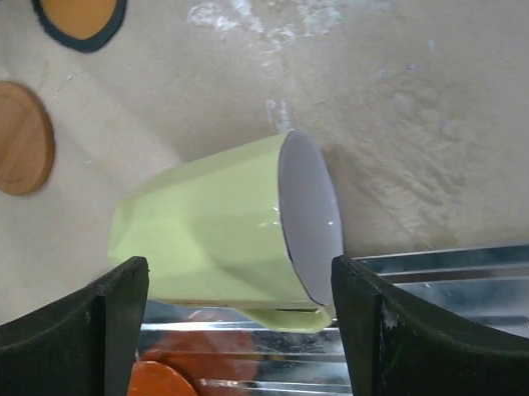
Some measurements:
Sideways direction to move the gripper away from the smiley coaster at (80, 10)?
right

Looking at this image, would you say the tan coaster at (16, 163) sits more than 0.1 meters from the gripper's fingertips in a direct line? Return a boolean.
true

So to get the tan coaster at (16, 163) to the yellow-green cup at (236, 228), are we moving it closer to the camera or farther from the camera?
closer

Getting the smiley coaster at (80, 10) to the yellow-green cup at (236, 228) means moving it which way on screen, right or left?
right

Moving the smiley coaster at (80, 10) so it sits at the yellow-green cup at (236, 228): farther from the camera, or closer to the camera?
closer

